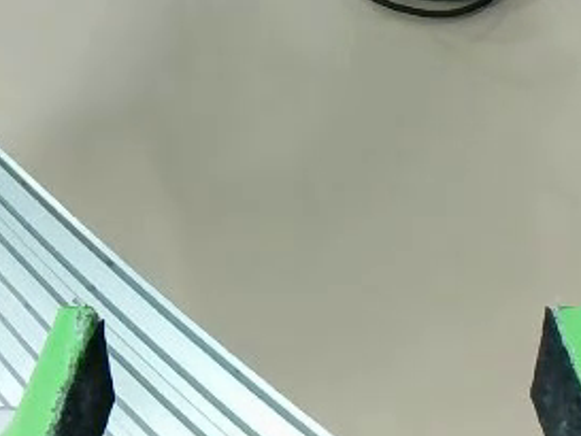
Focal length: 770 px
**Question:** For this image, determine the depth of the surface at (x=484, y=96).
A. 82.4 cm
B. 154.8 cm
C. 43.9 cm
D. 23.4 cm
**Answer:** C

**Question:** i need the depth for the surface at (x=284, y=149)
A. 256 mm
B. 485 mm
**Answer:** B

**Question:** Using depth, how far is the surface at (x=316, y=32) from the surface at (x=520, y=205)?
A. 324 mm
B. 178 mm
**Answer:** B

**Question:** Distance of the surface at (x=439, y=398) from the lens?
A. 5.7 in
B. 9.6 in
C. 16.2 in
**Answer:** C

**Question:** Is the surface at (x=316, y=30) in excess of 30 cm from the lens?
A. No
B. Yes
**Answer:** B

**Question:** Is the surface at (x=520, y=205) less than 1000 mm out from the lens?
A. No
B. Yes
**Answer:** B

